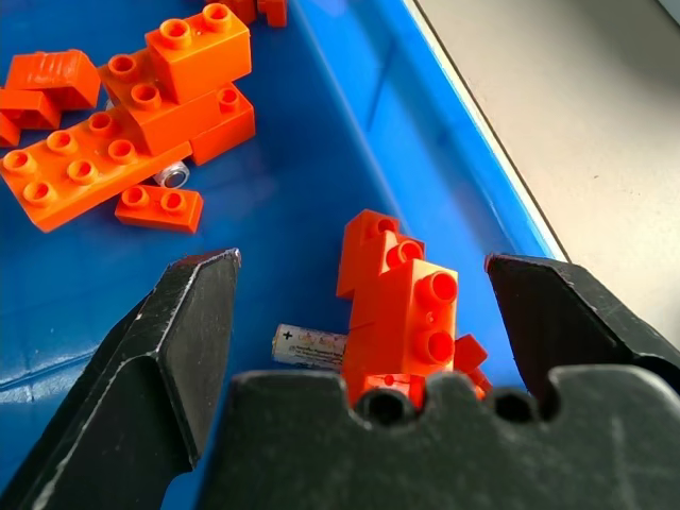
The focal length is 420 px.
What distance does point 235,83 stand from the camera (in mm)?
195

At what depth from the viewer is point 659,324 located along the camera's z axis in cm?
15.8

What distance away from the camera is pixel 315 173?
0.599 ft

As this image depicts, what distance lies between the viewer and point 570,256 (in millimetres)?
164

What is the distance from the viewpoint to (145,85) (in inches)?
5.66

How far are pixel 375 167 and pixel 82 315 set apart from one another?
0.428 ft

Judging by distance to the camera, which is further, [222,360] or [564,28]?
[564,28]

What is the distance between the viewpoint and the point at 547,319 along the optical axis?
0.248 ft

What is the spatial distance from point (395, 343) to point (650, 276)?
0.12 m

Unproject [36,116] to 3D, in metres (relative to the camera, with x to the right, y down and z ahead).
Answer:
(-0.124, -0.057, 0.172)

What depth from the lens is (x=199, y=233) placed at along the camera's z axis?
0.557 feet

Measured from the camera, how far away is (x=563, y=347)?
0.07 metres

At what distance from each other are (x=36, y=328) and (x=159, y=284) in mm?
114

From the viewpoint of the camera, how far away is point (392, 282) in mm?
127

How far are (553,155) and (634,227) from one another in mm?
45

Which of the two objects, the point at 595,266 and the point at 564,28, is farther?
the point at 564,28

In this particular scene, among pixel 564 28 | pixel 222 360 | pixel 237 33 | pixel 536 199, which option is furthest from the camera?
pixel 564 28

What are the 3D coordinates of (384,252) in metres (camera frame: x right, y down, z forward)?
(0.016, 0.000, 0.140)

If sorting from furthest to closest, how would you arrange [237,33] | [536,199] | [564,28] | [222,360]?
1. [564,28]
2. [536,199]
3. [237,33]
4. [222,360]

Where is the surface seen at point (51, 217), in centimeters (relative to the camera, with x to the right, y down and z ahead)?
(-10.0, -1.3, 14.6)

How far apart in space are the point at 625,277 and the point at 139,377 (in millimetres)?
177

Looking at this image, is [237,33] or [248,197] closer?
[237,33]

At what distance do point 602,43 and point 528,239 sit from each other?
0.12 m
